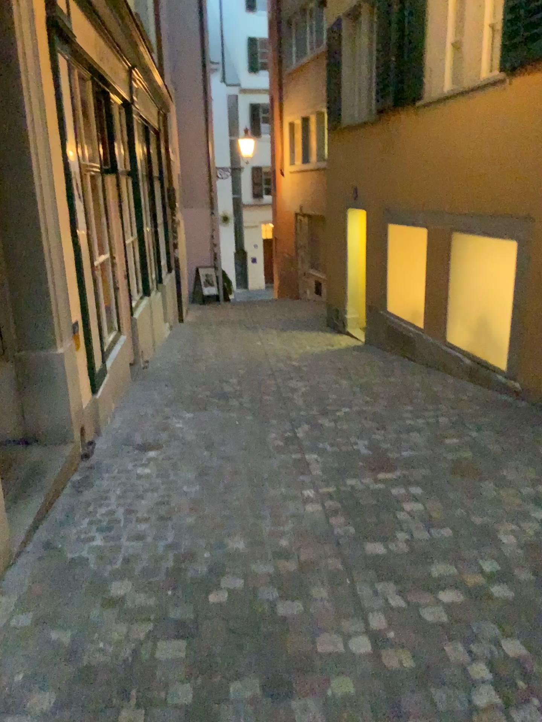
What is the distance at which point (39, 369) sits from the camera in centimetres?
355

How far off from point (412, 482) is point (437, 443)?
2.30 ft

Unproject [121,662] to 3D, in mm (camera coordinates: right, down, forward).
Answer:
(-470, 982, 1894)

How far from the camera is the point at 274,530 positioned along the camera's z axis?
2773 millimetres

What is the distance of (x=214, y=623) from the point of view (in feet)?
6.90

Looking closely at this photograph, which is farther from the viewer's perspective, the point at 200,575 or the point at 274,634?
the point at 200,575

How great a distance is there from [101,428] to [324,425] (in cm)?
164

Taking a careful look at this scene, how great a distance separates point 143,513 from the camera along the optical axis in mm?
2992

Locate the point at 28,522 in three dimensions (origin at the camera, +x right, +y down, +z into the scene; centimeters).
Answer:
(-115, 80, 284)

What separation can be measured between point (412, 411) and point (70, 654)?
3.25 metres

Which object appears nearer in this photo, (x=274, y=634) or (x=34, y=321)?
(x=274, y=634)

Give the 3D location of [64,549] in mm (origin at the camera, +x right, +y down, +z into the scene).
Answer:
(-894, 860, 2609)

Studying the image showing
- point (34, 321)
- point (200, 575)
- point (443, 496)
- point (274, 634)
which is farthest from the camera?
point (34, 321)

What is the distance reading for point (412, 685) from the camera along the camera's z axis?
1.85 metres

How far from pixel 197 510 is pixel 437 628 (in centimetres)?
134

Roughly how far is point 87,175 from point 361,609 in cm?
343

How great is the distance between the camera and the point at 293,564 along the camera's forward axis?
8.10 feet

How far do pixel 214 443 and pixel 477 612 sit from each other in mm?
2241

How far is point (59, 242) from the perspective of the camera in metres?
3.69

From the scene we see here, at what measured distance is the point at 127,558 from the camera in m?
2.55

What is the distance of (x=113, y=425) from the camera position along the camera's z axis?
441 centimetres

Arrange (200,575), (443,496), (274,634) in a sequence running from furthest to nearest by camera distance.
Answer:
(443,496)
(200,575)
(274,634)
